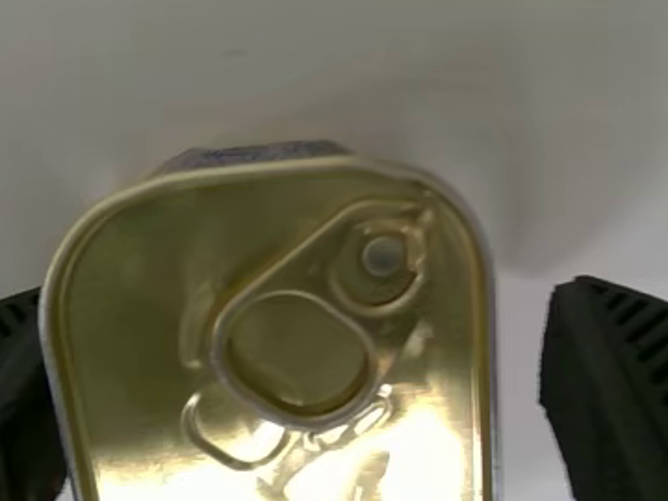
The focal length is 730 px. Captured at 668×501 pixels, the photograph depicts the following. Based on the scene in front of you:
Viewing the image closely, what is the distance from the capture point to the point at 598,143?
0.14m

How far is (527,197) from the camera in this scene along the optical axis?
13.9 centimetres

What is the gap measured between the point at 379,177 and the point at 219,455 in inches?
1.66

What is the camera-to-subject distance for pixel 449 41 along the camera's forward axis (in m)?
0.13

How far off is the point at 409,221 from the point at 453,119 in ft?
0.15

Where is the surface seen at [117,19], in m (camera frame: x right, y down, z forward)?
(-0.036, -0.038, 0.121)

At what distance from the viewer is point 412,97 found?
13.1 centimetres

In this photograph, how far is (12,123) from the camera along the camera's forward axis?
4.86 inches

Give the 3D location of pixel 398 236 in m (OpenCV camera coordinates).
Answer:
(0.008, -0.002, 0.095)

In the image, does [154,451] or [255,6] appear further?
[255,6]

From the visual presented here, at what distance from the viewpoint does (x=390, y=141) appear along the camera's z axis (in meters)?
0.13

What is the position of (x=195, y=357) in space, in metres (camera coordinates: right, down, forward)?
(-0.018, 0.014, 0.095)

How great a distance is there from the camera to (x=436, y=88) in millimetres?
131

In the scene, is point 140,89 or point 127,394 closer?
point 127,394

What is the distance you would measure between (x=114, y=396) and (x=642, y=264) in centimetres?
10.7

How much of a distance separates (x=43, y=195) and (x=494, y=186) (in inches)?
3.22

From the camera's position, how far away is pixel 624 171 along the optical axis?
0.460 feet

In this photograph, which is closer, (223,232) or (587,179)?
(223,232)

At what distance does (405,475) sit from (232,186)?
4.5cm

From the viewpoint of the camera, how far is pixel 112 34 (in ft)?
0.40

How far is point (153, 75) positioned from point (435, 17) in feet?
0.17
